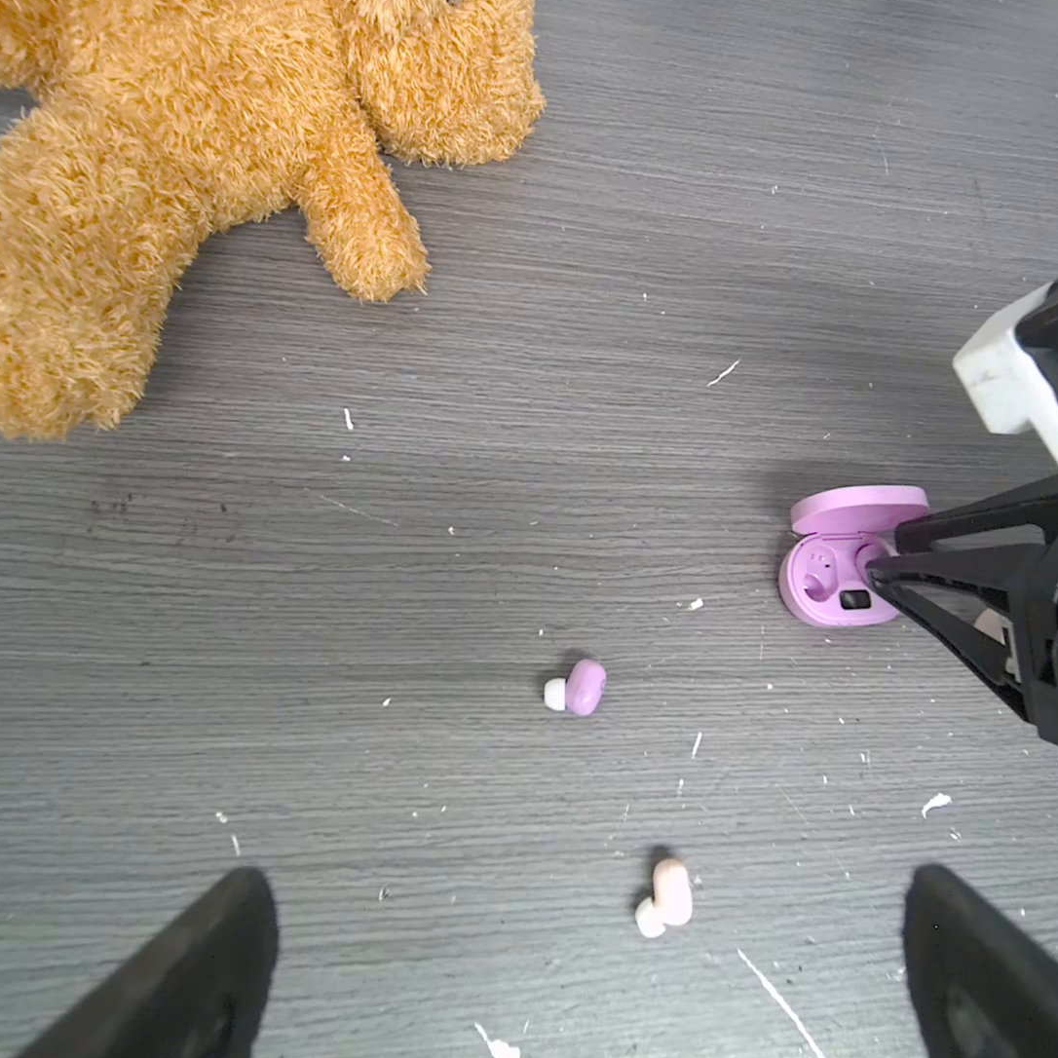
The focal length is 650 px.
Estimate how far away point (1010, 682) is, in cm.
24.3
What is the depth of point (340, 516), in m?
0.287
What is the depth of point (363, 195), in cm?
29.5
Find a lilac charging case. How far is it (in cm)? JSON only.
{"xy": [840, 519], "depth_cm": 28.8}
